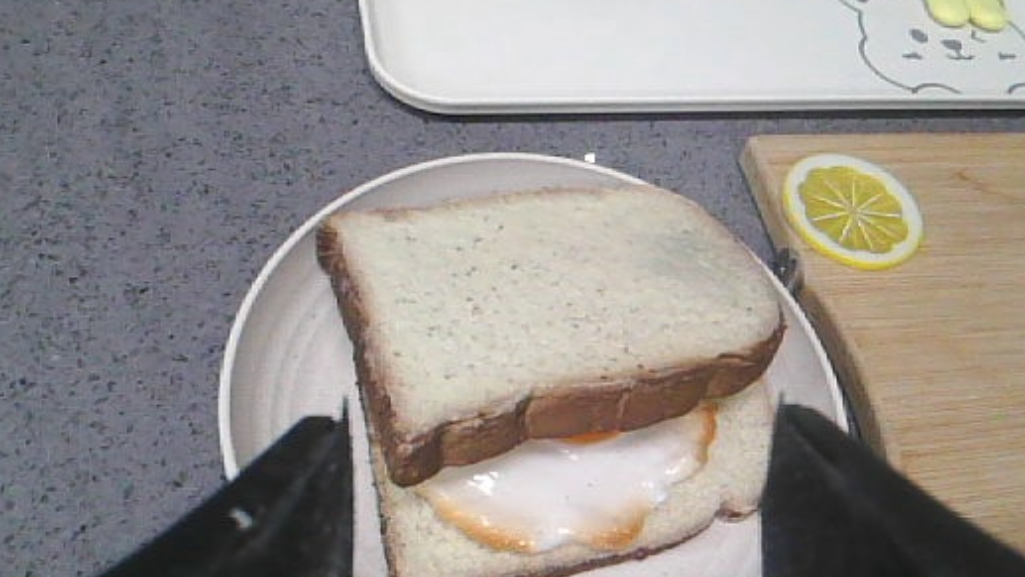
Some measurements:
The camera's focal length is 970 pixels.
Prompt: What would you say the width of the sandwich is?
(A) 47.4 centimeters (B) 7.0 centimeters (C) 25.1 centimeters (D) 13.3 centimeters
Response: (D) 13.3 centimeters

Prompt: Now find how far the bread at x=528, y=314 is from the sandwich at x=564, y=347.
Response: 1.7 centimeters

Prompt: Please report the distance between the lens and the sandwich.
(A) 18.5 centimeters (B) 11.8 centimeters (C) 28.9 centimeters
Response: (C) 28.9 centimeters

